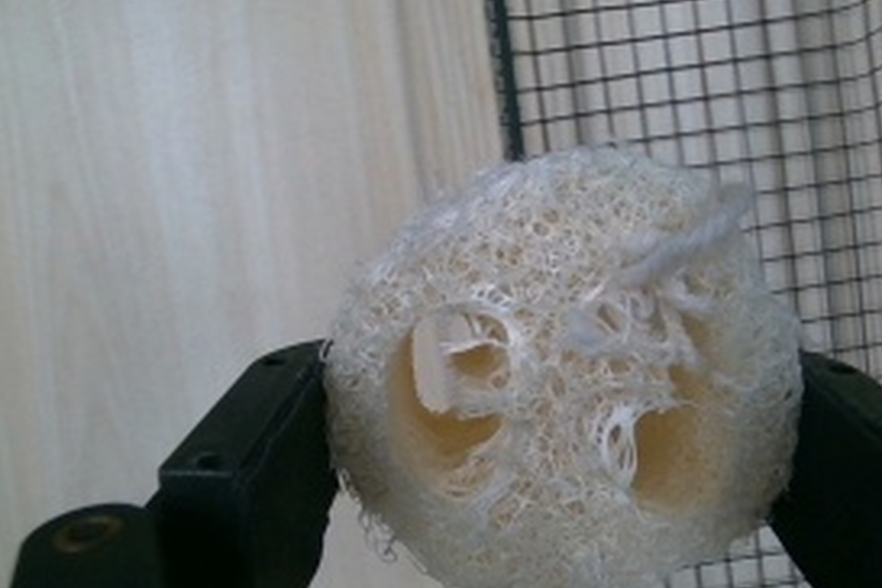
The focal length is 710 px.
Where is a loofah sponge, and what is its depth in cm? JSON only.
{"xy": [567, 373], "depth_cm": 7.3}
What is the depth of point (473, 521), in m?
0.08
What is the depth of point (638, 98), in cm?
27.1
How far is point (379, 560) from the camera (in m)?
0.28
